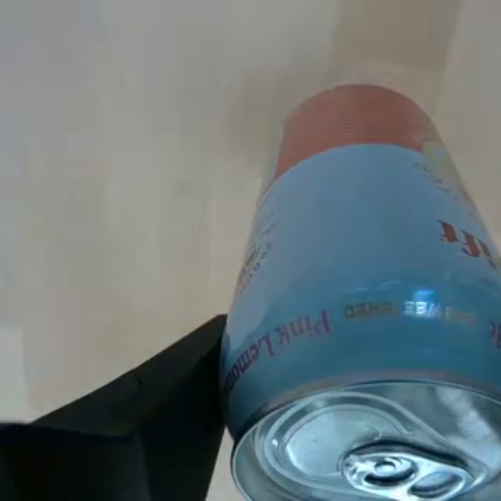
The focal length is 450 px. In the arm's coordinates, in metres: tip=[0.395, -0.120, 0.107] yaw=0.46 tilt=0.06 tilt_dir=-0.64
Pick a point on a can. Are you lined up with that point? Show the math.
Can: pixel (384, 361)
Going straight down, the gripper lands at: (357, 333)
Error right in the image ≈ -0.001 m
Error up in the image ≈ 0.020 m, after correcting for the viewing angle (in raw pixels, the point is below the landing spot)
Image right, in the arm's axes = (cos(yaw), sin(yaw)) = (cos(0.46), sin(0.46)) = (0.896, 0.444)
Image up, in the arm's axes = (-sin(yaw), cos(yaw)) = (-0.444, 0.896)
Move = error right * image right + error up * image up = -0.001 * (0.896, 0.444) + 0.020 * (-0.444, 0.896) = (-0.010, 0.017) m
Target = tip + move = (0.395, -0.120) + (-0.010, 0.017) = (0.385, -0.103) m
Length of the move = sqrt((-0.010)^2 + 0.017^2) = 0.01972 m
Lined up (within 0.02 m)? 0.01972 < 0.02, so yes
